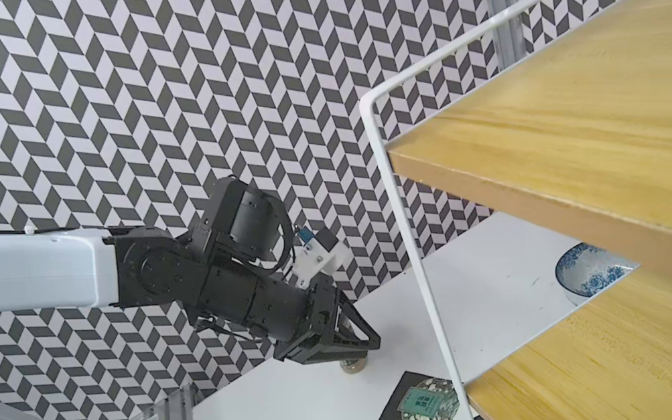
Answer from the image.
relative depth the spot at (346, 46) wrt the spot at (92, 156) ... 103 millimetres
depth at the spot at (110, 381) ... 658 millimetres
closer to camera (the spot at (608, 106) vs the spot at (626, 325)) ... The spot at (608, 106)
the spot at (244, 120) distance to camera ... 664 millimetres
d(the spot at (608, 106), the spot at (582, 281)) ... 467 millimetres
